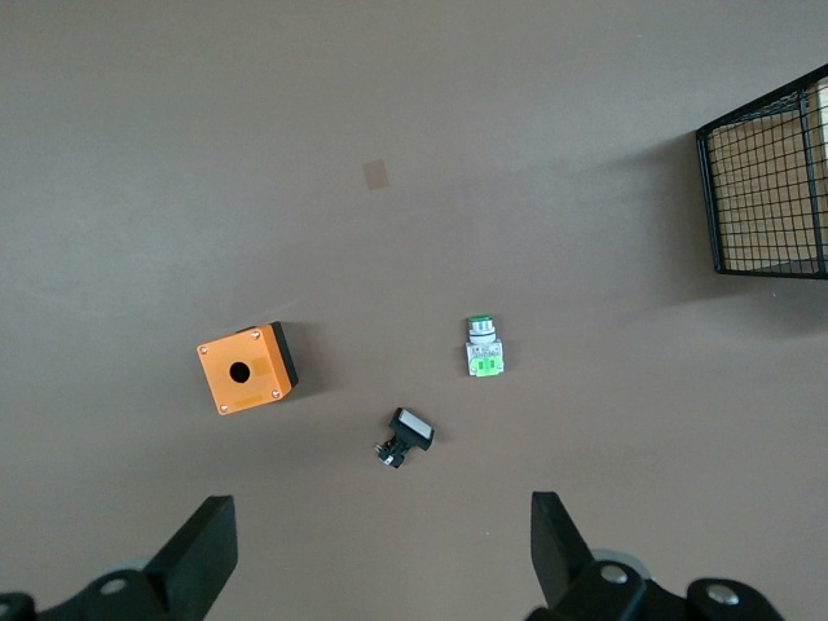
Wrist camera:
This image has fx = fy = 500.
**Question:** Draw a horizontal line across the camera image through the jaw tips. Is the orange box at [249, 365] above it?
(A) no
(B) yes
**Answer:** (B) yes

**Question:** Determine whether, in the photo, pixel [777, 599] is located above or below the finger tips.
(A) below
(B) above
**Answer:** (A) below

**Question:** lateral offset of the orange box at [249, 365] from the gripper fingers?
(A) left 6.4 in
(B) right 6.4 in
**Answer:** (A) left 6.4 in

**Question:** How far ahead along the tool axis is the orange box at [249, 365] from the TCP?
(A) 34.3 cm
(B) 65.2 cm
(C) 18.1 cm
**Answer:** (A) 34.3 cm

